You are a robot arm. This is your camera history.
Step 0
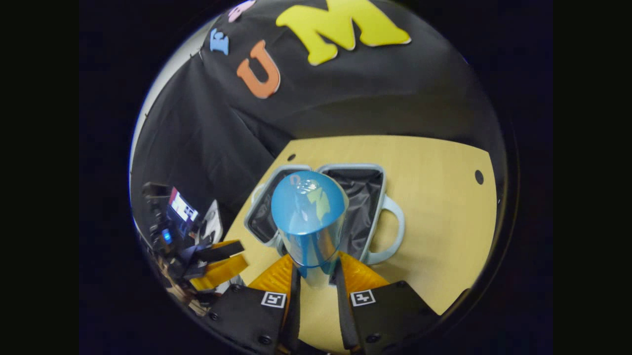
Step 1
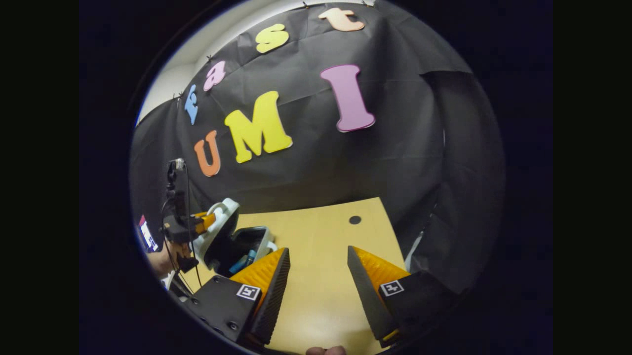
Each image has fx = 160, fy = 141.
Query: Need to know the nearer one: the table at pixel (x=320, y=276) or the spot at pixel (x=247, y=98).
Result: table at pixel (x=320, y=276)
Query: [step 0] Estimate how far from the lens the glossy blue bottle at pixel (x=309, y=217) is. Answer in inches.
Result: 2.4
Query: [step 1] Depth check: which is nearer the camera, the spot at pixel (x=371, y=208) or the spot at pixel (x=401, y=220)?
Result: spot at pixel (x=371, y=208)
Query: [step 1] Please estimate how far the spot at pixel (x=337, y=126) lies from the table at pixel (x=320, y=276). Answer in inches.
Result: 26.2
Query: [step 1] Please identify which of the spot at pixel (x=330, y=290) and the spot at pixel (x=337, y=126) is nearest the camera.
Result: spot at pixel (x=330, y=290)
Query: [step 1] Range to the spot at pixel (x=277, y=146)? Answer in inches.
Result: 29.2
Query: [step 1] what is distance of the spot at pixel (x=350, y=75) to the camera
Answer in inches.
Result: 19.9
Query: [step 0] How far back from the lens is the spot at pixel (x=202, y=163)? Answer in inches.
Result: 31.6
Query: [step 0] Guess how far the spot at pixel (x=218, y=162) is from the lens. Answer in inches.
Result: 31.5
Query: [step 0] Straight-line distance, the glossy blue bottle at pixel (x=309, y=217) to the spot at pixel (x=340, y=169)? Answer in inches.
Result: 16.0
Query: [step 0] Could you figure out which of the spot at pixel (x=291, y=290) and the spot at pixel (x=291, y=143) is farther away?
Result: spot at pixel (x=291, y=143)
